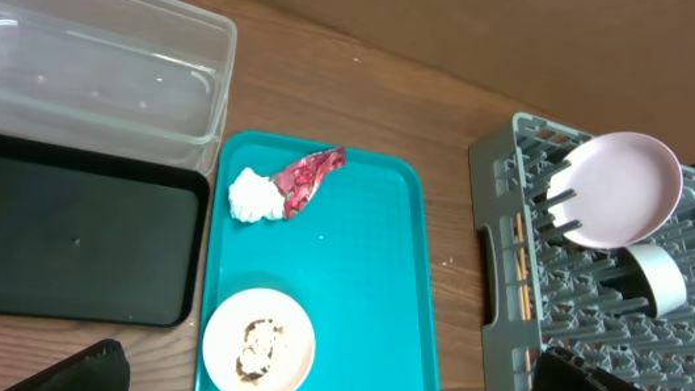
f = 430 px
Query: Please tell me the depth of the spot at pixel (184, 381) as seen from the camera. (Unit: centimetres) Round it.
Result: It's 45cm away.
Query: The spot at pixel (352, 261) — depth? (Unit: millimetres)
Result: About 580mm.
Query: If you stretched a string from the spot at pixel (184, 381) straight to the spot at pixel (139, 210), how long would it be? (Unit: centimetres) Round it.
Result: 20cm or so.
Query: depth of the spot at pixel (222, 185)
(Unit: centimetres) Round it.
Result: Roughly 55cm from the viewpoint.
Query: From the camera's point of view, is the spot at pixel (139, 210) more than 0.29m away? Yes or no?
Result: yes
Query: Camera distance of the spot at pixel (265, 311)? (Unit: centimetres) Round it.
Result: Depth: 48cm.
